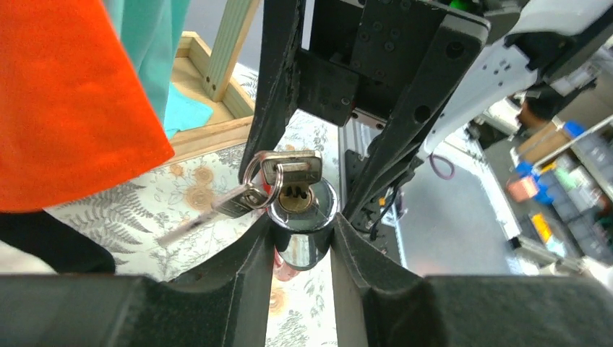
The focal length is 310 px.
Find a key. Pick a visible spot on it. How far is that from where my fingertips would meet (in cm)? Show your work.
Where the fingertips would meet: at (303, 216), depth ≈ 14.9 cm
Key: at (301, 162), depth ≈ 10.0 cm
Ahead = object depth - fingertip depth = 10.0 - 14.9 = -4.9 cm
Right of the fingertips ≈ 0.0 cm
Down from the fingertips ≈ -2.3 cm
Distance = √(ahead² + right² + down²) = √((-4.9)² + 0.0² + (-2.3)²) = 5.4 cm
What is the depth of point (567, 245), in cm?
266.7
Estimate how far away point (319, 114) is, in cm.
22.6
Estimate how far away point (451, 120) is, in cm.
46.7
